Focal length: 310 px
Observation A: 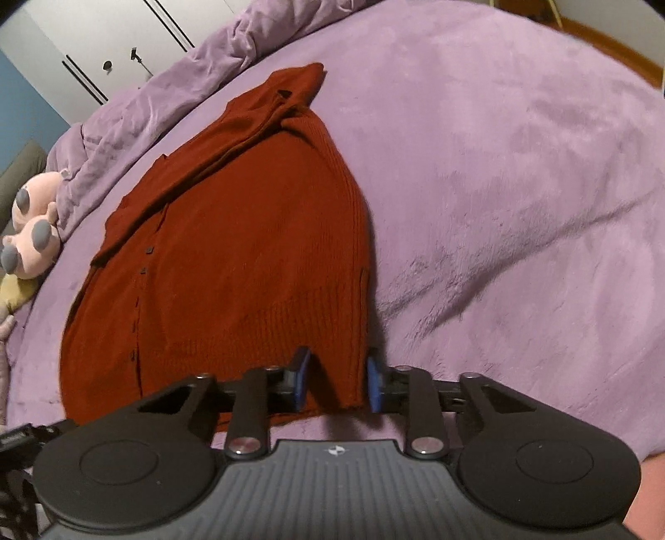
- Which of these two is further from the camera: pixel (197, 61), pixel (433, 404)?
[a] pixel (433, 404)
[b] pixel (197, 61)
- [b] pixel (197, 61)
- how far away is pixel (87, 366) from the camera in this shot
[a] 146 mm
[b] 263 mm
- [b] 263 mm
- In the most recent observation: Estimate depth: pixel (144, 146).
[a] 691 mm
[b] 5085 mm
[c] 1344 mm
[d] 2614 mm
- [a] 691 mm
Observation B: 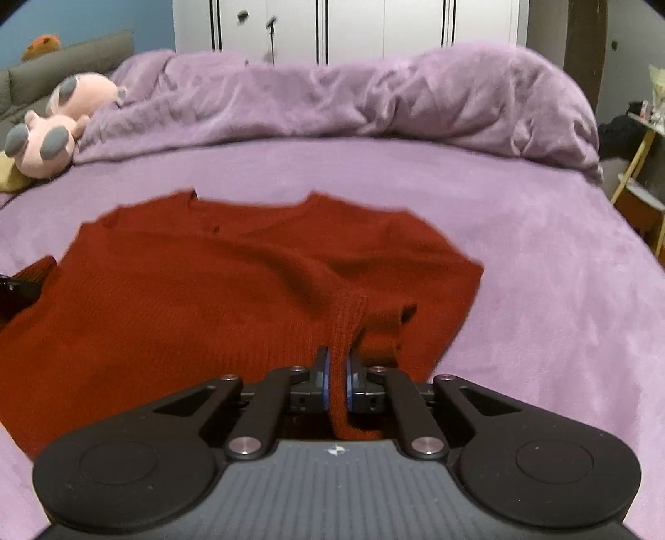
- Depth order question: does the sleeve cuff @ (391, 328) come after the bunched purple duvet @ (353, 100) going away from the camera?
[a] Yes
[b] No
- [b] No
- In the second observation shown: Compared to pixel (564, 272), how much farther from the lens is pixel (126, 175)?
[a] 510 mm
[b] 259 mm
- [b] 259 mm
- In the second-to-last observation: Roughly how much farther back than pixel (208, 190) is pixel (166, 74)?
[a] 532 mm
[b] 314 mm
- [b] 314 mm
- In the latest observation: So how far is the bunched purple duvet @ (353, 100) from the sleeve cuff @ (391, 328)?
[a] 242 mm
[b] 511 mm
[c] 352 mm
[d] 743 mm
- [b] 511 mm
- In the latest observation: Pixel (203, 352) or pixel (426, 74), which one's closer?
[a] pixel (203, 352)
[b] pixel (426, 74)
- [a] pixel (203, 352)
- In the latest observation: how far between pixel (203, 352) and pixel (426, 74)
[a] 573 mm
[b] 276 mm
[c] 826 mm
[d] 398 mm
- [a] 573 mm
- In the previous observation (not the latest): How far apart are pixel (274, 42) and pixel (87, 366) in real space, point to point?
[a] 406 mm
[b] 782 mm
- [b] 782 mm
